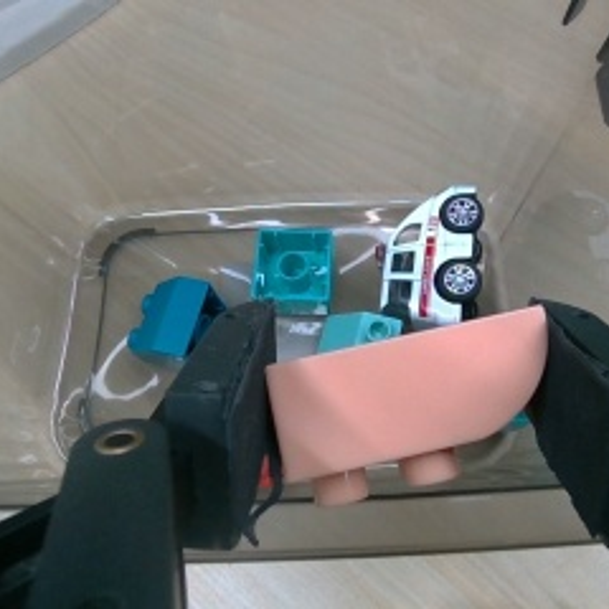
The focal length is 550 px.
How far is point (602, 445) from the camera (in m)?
0.074
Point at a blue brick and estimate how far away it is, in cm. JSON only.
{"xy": [171, 315], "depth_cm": 21.4}
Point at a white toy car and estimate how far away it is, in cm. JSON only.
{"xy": [432, 260], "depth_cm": 21.0}
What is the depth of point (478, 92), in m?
0.293
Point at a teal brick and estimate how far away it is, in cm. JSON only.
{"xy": [293, 270], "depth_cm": 23.5}
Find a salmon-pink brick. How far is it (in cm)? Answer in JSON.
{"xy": [407, 392], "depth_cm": 8.9}
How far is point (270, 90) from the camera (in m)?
0.296
